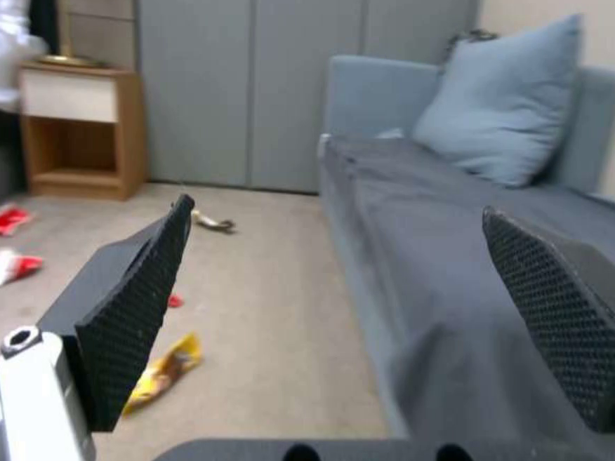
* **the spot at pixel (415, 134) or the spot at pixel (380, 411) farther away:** the spot at pixel (415, 134)
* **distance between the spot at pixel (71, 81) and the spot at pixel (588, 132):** 1.830 m
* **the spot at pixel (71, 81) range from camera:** 1.382 m
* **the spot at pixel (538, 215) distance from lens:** 0.764 m
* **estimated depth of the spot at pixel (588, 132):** 0.952 m
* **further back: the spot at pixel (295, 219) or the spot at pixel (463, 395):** the spot at pixel (295, 219)
